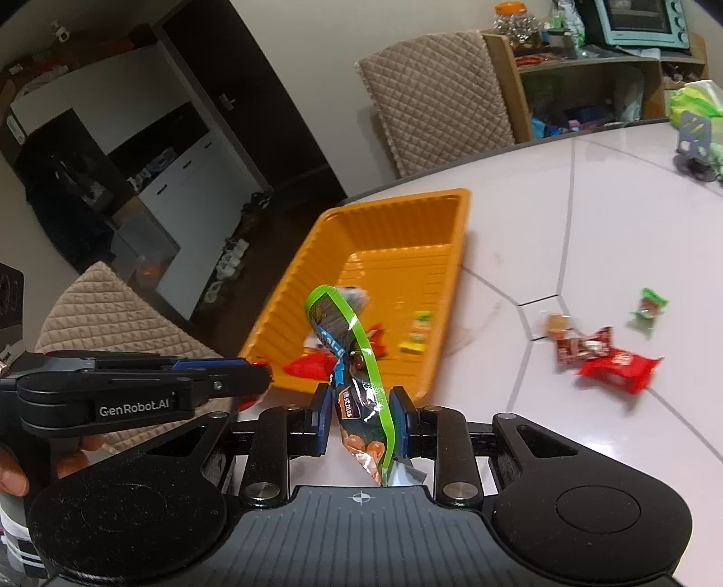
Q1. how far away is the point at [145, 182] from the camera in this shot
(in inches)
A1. Looks like 75 inches.

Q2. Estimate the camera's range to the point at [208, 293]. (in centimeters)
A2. Approximately 217 centimeters.

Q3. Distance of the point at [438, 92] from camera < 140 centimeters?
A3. Yes.

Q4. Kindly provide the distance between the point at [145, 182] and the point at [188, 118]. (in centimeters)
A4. Approximately 81 centimeters.

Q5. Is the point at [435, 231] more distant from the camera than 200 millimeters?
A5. Yes.

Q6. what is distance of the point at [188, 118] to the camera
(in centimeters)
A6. 225 centimeters.

